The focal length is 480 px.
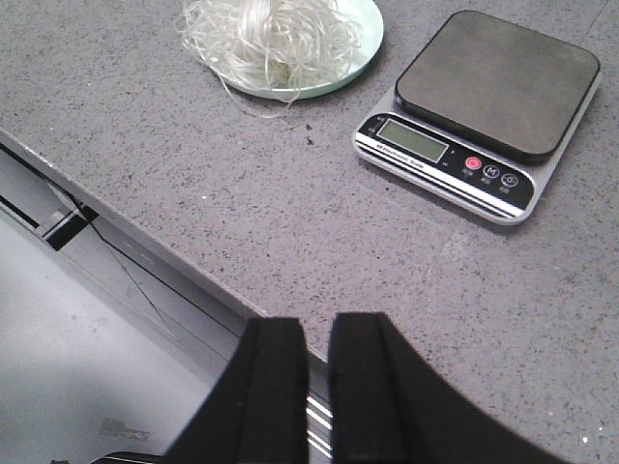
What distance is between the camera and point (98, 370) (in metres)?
1.173

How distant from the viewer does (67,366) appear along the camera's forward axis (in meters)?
1.180

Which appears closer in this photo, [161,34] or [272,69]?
[272,69]

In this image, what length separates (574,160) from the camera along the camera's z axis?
395 millimetres

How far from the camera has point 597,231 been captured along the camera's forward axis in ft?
1.174

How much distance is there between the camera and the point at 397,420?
0.259 ft

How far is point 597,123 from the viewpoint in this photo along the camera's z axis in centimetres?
41.8

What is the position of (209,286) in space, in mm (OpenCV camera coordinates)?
(-72, 49, 354)

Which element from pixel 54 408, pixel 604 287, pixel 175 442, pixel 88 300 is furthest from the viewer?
pixel 88 300

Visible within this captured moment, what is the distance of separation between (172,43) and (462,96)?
29.2 cm

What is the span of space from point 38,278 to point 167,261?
1.132 meters

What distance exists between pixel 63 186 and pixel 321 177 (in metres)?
0.227

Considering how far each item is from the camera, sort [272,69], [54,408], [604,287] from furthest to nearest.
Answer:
1. [54,408]
2. [272,69]
3. [604,287]

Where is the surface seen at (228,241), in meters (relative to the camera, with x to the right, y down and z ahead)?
(-0.059, 0.015, 0.359)

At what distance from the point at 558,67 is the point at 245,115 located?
0.888 feet

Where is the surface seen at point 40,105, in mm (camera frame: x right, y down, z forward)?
(-245, -106, 442)

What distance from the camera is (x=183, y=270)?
36.8 cm

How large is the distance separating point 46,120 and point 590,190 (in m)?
0.465

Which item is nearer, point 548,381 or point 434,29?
point 548,381

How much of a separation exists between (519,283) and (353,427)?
0.296 metres

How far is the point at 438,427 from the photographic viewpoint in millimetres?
72

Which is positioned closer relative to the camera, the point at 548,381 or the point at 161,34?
the point at 548,381

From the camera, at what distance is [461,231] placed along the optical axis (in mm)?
360
